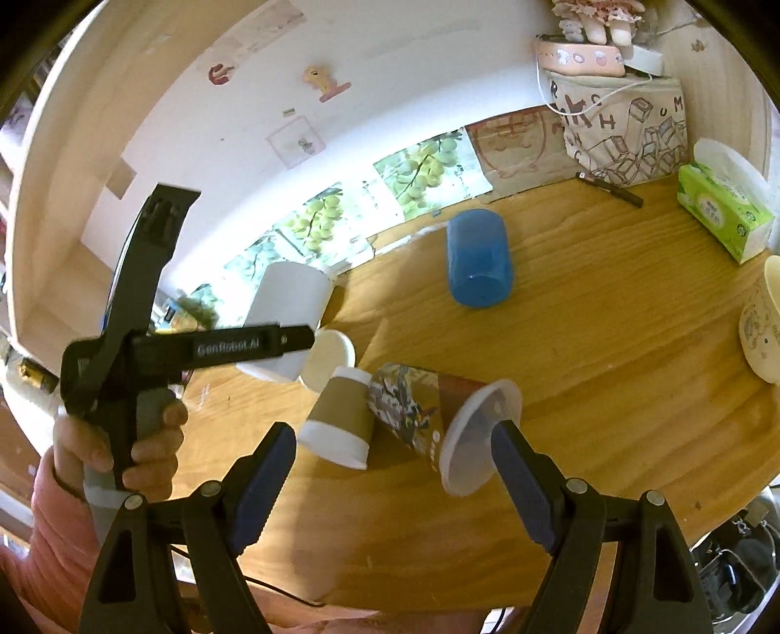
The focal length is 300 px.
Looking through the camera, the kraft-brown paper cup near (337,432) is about 23.9 cm away.
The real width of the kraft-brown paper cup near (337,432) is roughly 5.6 cm.
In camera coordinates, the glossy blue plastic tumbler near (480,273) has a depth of 26.6 cm.
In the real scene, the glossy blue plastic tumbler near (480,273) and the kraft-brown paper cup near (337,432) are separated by 19.0 cm, point to point.
